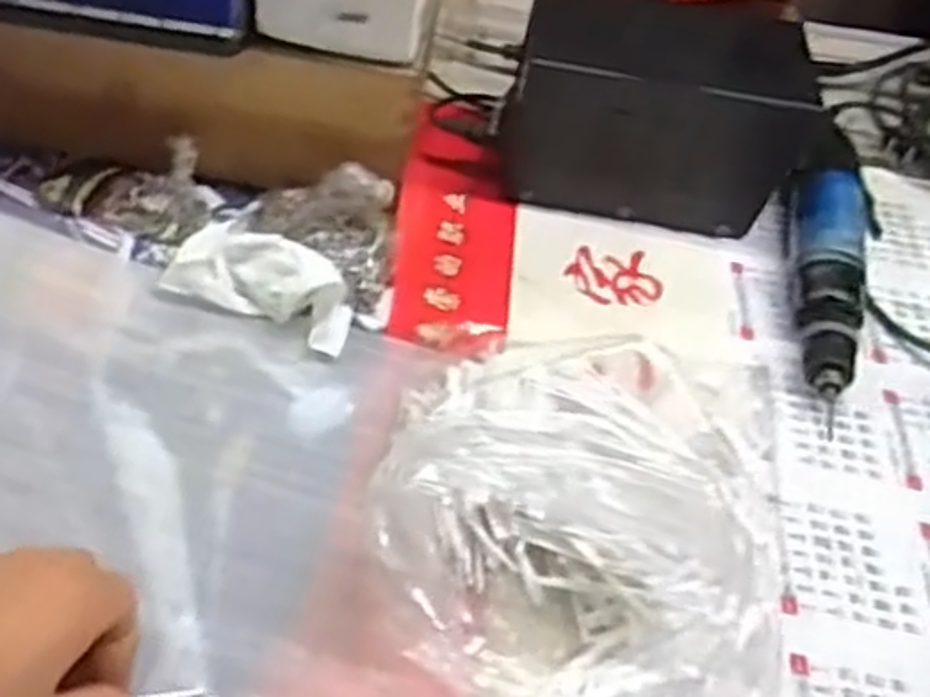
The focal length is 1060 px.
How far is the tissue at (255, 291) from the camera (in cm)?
54.9
